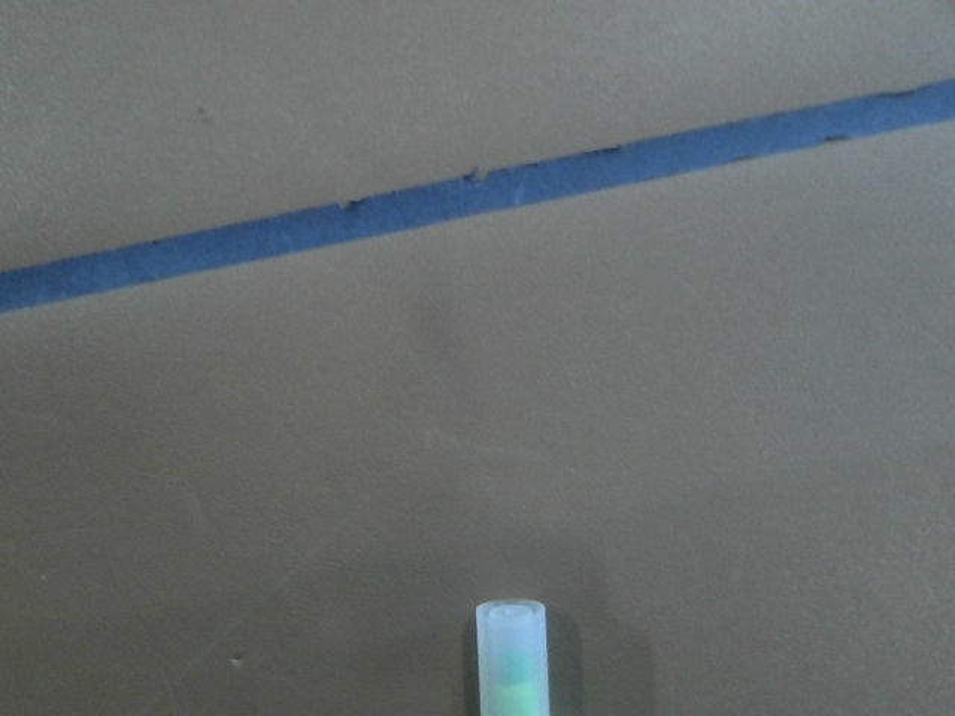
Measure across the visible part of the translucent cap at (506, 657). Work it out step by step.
True size ~ 1.5 cm
Edges: (479, 659), (546, 656)
Size in pixels = sqrt((546 - 479)**2 + (659 - 656)**2) = 67 px
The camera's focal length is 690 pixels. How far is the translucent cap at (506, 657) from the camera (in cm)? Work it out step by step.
Distance from the camera = focal length * true size / size in pixels = 690 * 1.5 / 67 = 15.4 cm
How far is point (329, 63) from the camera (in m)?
0.171
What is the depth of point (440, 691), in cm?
16.3
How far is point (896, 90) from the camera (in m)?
0.172
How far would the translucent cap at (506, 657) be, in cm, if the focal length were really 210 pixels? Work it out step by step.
Distance from the camera = focal length * true size / size in pixels = 210 * 1.5 / 67 = 4.7 cm
